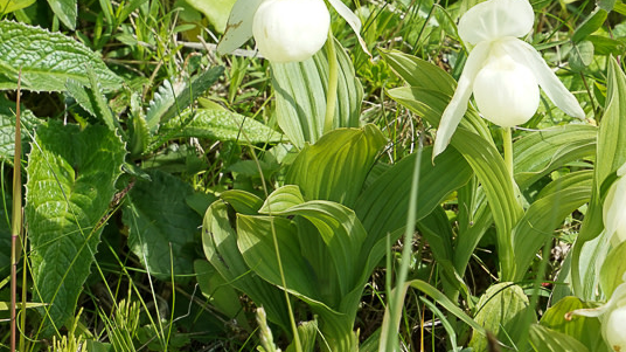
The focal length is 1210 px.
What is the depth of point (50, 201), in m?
0.59
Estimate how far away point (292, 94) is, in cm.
58.1
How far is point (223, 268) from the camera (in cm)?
57.1
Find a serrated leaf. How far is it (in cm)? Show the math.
Location: (68, 211)
Edge pixels: (51, 329), (77, 129)
Span in pixels = sqrt((77 - 51)^2 + (329 - 129)^2) = 202 px
Real span: about 9.8 cm
Distance from the camera = focal length * real span / span in pixels = 1210 * 9.8 / 202 = 58.7 cm
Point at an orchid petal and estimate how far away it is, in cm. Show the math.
Location: (459, 98)
Edge pixels: (432, 159), (484, 43)
Span in pixels = sqrt((484 - 432)^2 + (159 - 43)^2) = 127 px
Real span: about 5.2 cm
Distance from the camera = focal length * real span / span in pixels = 1210 * 5.2 / 127 = 49.5 cm
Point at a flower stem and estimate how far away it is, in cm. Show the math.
Location: (331, 87)
Edge pixels: (329, 131), (332, 39)
Span in pixels = sqrt((332 - 329)^2 + (131 - 39)^2) = 92 px
Real span: about 4.3 cm
Distance from the camera = focal length * real span / span in pixels = 1210 * 4.3 / 92 = 56.6 cm
